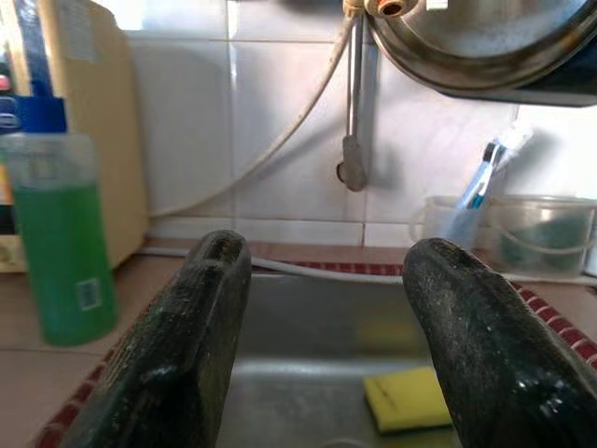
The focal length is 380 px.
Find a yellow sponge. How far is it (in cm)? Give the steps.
Position in the image: (405, 399)
Edges: (402, 372), (412, 428)
Apparent size = √((412 - 402)² + (428 - 372)²) = 57 px
Physical size ≈ 7.1 cm
Depth = focal length × physical size / apparent size = 380 × 7.1 / 57 = 47.3 cm
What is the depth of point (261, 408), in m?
0.459
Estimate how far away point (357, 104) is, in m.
0.470
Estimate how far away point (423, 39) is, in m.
0.422
